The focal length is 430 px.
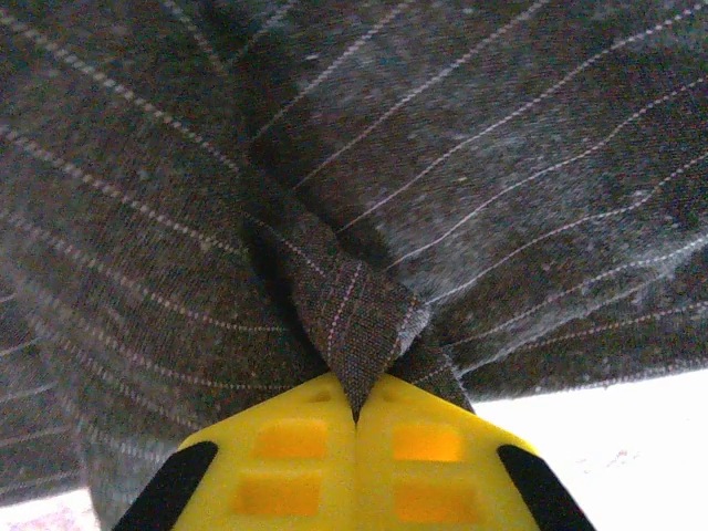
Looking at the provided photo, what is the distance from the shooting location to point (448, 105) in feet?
0.27

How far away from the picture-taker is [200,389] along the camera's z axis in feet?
0.27

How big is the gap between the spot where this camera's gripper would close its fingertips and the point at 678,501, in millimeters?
88

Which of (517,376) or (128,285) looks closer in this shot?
(128,285)

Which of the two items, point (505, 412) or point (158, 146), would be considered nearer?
point (158, 146)

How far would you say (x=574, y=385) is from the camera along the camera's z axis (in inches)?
3.87

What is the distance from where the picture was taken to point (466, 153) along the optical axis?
0.08m

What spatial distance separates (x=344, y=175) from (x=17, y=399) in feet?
0.34

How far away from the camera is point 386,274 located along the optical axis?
9.1cm

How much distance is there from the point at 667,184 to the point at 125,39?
100 millimetres

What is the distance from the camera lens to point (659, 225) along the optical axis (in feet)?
0.28

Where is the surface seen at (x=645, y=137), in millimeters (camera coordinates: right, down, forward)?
(56, -24, 82)

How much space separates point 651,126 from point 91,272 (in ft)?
0.35

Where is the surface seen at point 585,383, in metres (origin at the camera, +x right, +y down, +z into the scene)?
(0.054, 0.028, 0.099)

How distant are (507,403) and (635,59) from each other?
2.99 inches

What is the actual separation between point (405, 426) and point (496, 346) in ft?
0.11

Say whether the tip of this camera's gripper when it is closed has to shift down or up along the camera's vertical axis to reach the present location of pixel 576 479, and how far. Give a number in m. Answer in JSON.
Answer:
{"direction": "down", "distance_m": 0.025}

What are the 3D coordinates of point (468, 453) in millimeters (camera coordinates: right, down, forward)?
(17, 28, 63)

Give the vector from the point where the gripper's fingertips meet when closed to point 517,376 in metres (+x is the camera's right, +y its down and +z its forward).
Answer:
(0.037, -0.004, 0.004)

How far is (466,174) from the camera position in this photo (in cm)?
8.5

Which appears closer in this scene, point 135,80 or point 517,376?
point 135,80

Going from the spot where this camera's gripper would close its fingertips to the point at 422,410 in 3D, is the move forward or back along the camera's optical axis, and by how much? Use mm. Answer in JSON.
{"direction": "back", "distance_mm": 21}

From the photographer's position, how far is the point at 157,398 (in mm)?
86

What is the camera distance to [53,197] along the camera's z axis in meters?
0.07

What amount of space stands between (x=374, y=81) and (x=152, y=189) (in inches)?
1.76
